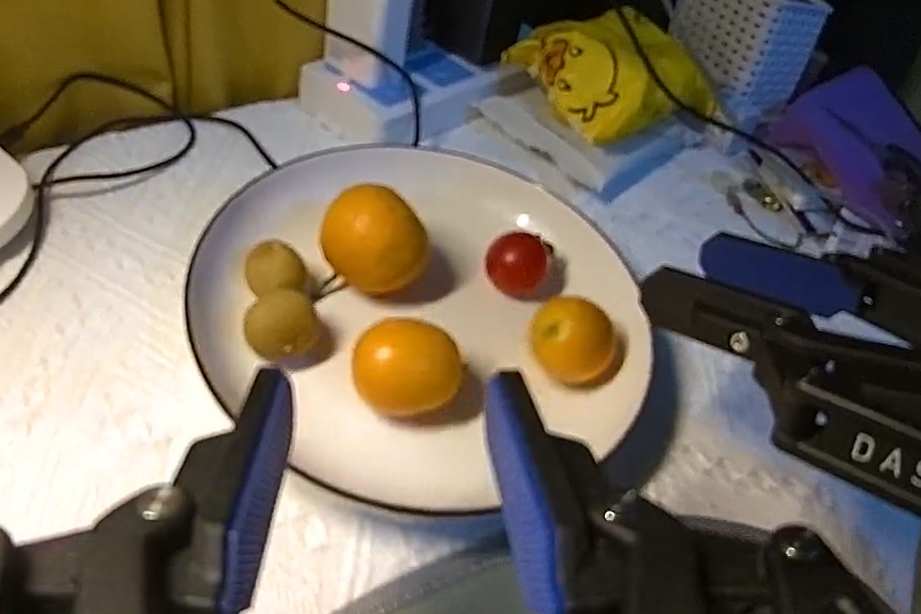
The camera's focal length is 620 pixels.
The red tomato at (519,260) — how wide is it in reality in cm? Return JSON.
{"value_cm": 2.6}

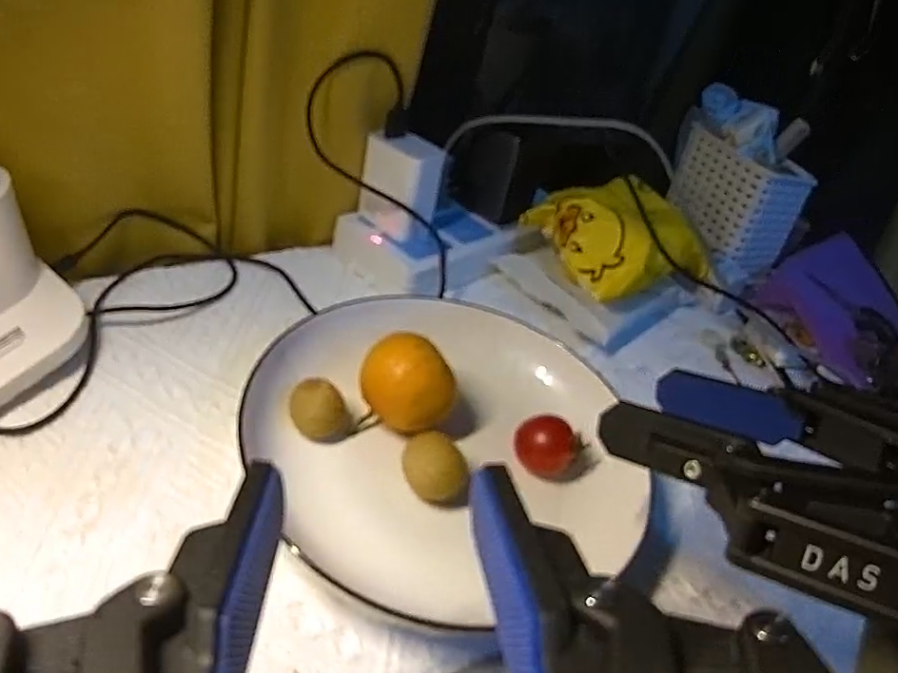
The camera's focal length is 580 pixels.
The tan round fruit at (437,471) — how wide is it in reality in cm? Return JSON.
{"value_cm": 2.3}

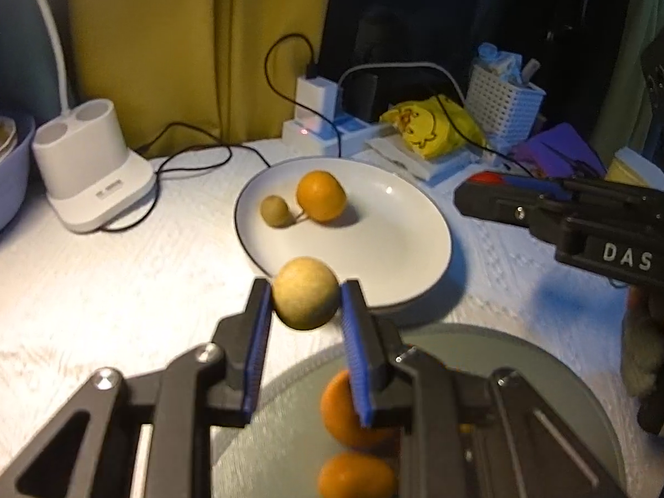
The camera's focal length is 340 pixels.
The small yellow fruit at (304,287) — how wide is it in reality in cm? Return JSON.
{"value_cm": 2.3}

